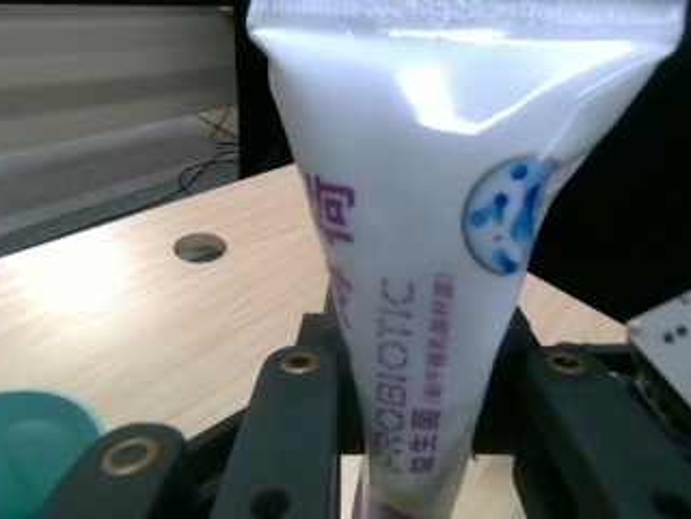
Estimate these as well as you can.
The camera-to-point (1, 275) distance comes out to 15 inches.
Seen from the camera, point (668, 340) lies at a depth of 9 inches.
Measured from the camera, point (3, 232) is 53 inches away.
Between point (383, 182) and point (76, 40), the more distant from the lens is point (76, 40).
